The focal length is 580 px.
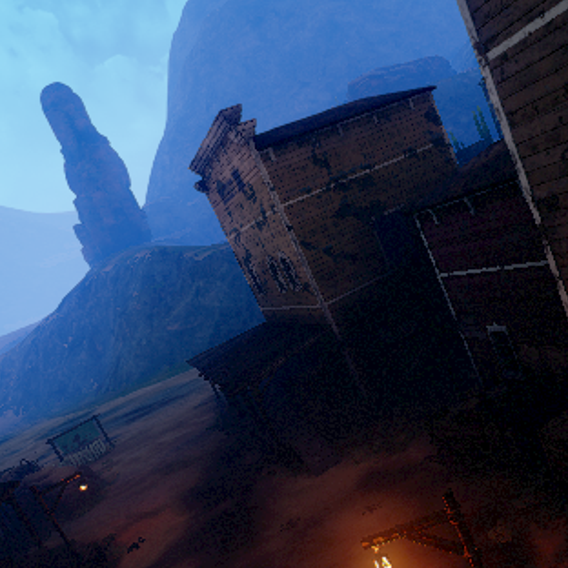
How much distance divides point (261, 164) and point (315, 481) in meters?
11.5

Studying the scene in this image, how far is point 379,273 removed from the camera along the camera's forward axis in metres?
23.2

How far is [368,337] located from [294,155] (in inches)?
288

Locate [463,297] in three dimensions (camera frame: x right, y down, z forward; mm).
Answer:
(5351, 424, 16669)

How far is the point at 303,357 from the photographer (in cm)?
2875

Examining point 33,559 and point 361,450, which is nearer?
point 361,450

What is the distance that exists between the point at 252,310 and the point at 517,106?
57223 millimetres

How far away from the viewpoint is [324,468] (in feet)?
65.6

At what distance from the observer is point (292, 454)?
21.8 metres

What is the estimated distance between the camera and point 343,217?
22.9 metres

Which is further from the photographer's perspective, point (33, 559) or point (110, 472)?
point (110, 472)

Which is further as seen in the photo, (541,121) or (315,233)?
(315,233)

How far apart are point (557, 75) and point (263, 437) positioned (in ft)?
63.4

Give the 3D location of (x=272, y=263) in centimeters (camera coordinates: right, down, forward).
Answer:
(-35, -82, 2657)

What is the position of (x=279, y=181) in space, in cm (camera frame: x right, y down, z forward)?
(0, -369, 2227)

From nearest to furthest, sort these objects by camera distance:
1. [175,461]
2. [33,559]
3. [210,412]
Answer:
[33,559] < [175,461] < [210,412]

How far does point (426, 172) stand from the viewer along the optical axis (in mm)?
23976

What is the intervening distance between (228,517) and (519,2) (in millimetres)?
17874

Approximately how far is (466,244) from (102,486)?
24340 millimetres

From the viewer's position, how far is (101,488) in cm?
3125

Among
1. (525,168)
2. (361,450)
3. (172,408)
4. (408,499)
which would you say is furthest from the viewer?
(172,408)

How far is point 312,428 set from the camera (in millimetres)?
22030

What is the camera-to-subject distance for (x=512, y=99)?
26.2 ft
